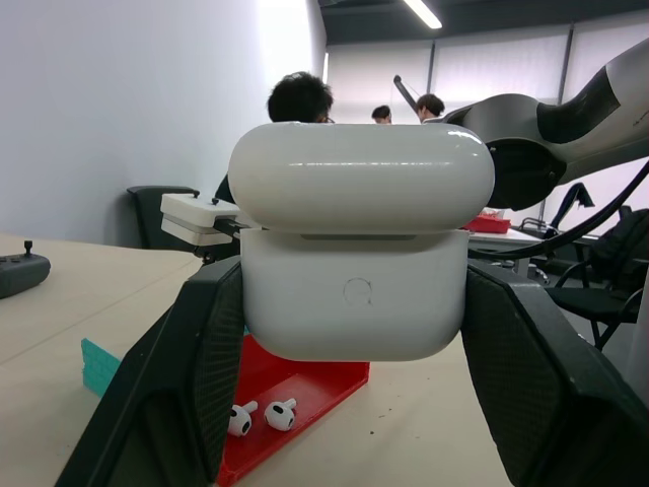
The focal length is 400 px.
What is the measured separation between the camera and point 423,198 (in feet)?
0.248

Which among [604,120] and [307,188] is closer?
[307,188]

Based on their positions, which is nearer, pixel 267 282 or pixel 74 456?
pixel 74 456

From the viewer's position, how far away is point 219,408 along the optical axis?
0.072 m

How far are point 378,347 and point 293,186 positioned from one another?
3.9cm

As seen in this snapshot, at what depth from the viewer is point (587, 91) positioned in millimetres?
273

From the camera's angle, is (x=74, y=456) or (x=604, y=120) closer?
(x=74, y=456)

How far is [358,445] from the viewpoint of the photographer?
26.0cm

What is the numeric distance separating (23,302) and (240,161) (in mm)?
527

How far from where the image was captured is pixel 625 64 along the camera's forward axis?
256 mm

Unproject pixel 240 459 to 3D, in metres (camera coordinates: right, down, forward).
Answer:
(-0.048, 0.123, 0.229)

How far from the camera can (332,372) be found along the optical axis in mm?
329

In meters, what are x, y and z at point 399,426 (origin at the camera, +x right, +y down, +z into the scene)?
(0.054, 0.130, 0.284)

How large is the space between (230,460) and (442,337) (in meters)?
0.192

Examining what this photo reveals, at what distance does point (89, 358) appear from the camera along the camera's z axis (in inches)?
11.22

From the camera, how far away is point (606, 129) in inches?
10.50

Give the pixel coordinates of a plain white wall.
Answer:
(121, 102)

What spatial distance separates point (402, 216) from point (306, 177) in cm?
2.0
